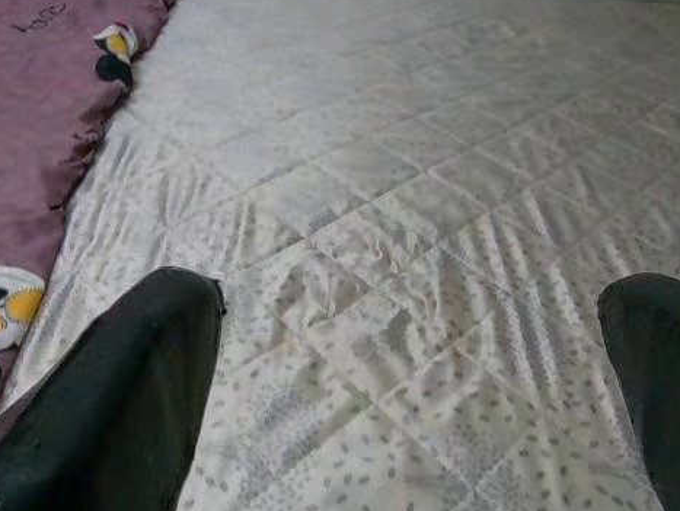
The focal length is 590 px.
less depth (the point at (332, 335) vs the point at (115, 184)):
The point at (332, 335).
measured depth of the point at (120, 147):
27 inches.
range to the point at (83, 73):
30 inches.
3D dist the point at (332, 335) to the point at (120, 147):
14 inches.
viewer distance to the point at (289, 73):
34 inches.
camera range to the point at (286, 385):
19 inches.
the point at (109, 93) depth:
29 inches.
measured distance the point at (83, 73) to the point at (115, 184):
8 inches.
